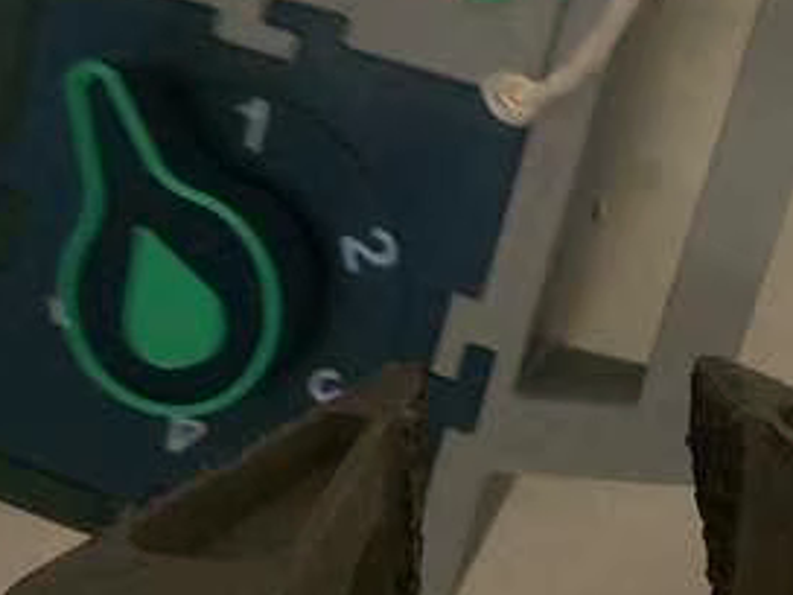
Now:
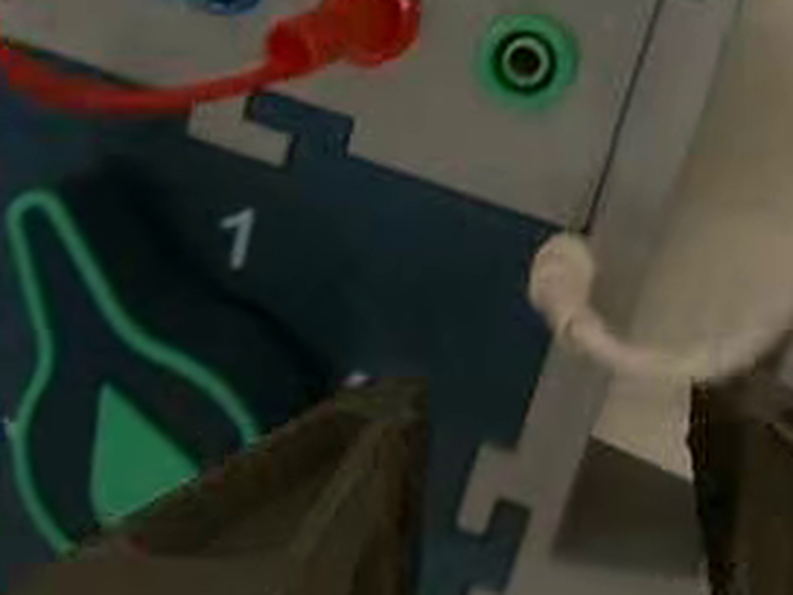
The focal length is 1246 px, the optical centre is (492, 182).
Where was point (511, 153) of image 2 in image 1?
[477, 38]
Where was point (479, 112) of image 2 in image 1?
[450, 5]
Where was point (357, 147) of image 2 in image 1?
[352, 41]
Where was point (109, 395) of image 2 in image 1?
[145, 234]
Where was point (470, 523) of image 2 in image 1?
[444, 369]
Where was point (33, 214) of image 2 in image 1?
[90, 80]
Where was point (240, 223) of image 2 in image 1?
[257, 112]
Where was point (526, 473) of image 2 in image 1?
[491, 317]
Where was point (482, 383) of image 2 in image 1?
[454, 238]
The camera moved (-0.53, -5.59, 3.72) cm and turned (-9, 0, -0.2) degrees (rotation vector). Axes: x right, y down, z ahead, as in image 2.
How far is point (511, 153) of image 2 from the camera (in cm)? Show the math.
Same point in image 1: (477, 38)
Lens distortion: small
Without the rotation = (477, 38) rotated by (9, 0, 0.2) degrees = (477, -166)
Parallax in y = -166 - 153 = -319 px
Pixels from centre = -166 - 182 = -348 px
Depth = (focal length * move down - pixels from centre * move ahead) / parallax = (1246 * (-5.59) - (-348) * 3.72) / (-319) = (-6965.14 - (-1294.56)) / (-319) = -5670.58 / (-319) = 17.8 cm
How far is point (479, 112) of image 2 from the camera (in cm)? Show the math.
Same point in image 1: (450, 5)
Lens distortion: small
Without the rotation = (450, 5) rotated by (9, 0, 0.2) degrees = (449, -201)
Parallax in y = -201 - 112 = -313 px
Pixels from centre = -201 - 182 = -383 px
Depth = (focal length * move down - pixels from centre * move ahead) / parallax = (1246 * (-5.59) - (-383) * 3.72) / (-313) = (-6965.14 - (-1424.76)) / (-313) = -5540.38 / (-313) = 17.7 cm
